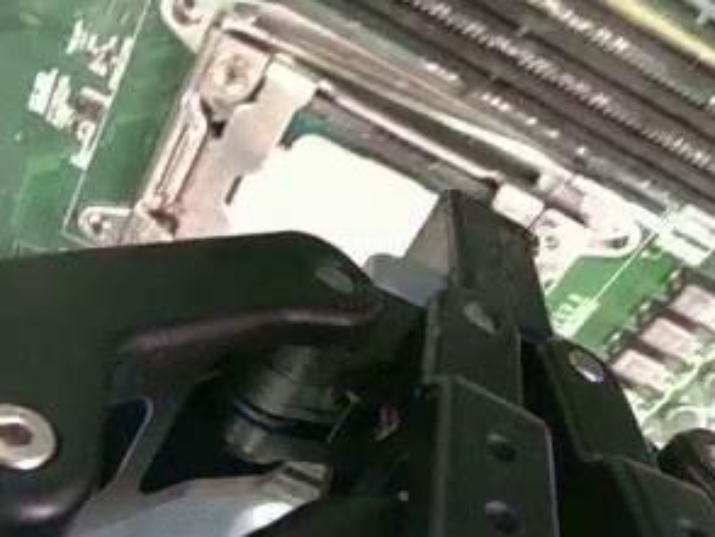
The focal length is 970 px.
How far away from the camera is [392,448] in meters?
0.104

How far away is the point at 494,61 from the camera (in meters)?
0.174

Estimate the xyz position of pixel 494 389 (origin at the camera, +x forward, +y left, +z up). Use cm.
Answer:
(11.0, -1.6, -1.4)

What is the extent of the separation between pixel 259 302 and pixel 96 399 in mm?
27

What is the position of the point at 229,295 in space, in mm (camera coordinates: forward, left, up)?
(103, 13, -3)

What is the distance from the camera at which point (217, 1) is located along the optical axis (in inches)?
7.00

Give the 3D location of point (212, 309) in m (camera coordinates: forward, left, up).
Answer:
(0.100, 0.015, -0.004)

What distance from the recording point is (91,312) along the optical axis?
0.298ft

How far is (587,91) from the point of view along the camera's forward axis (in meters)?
0.177

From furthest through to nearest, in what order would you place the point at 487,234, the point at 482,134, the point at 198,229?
1. the point at 198,229
2. the point at 482,134
3. the point at 487,234

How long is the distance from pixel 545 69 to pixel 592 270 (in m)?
0.048

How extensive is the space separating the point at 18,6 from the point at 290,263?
0.336 ft

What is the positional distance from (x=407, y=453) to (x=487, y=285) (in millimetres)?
49

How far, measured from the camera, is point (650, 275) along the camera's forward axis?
0.200m

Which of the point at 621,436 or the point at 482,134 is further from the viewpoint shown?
the point at 482,134

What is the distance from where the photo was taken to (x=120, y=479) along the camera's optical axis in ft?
0.320

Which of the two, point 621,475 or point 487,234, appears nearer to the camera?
point 621,475

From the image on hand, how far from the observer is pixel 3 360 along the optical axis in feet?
0.264

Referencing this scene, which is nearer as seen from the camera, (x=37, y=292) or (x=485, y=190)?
(x=37, y=292)

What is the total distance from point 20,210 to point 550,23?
0.121m

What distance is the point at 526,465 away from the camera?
0.093 metres

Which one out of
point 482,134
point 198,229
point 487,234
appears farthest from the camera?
point 198,229

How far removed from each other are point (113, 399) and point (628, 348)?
0.470 feet
